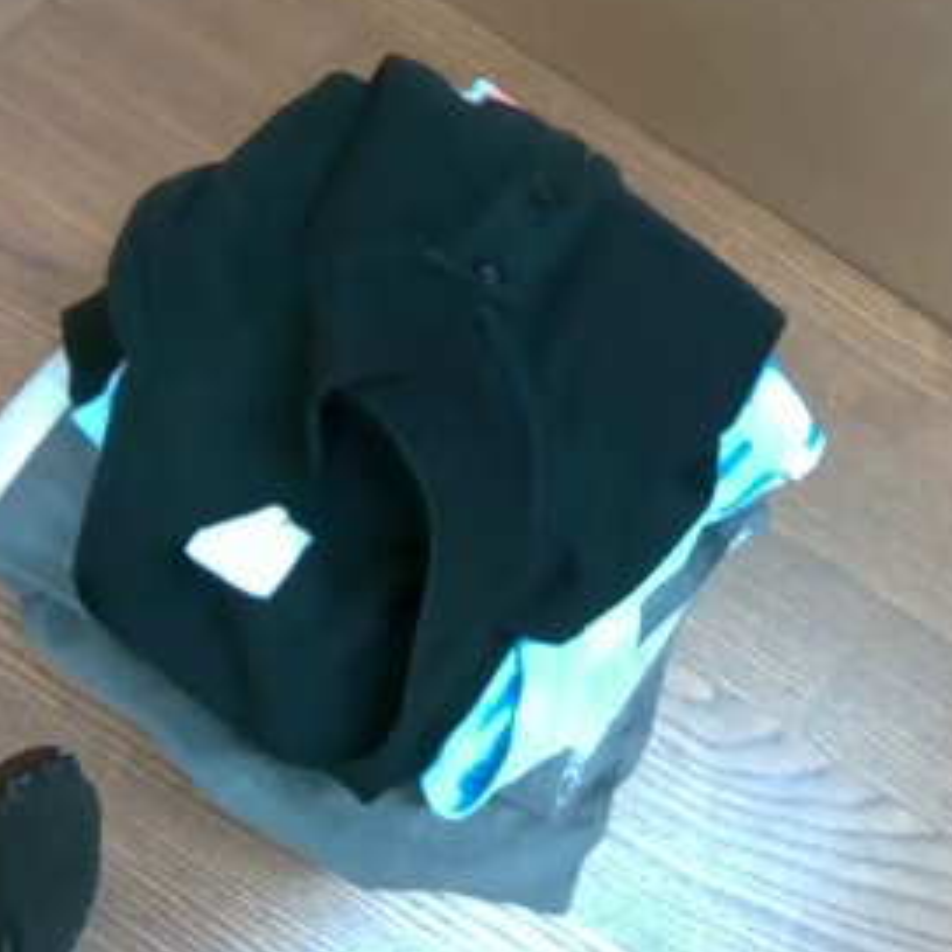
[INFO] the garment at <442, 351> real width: 21.2 cm
